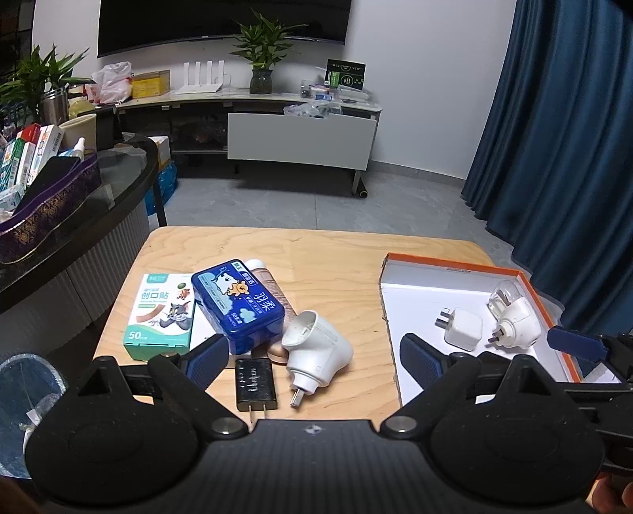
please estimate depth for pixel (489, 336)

About 330 millimeters from the camera.

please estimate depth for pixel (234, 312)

About 244 millimeters from the camera.

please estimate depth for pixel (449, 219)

About 1408 millimeters from the camera.

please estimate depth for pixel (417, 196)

About 1549 millimeters from the camera.

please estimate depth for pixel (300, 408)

About 244 millimeters from the camera.

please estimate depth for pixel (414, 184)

About 1668 millimeters from the camera.

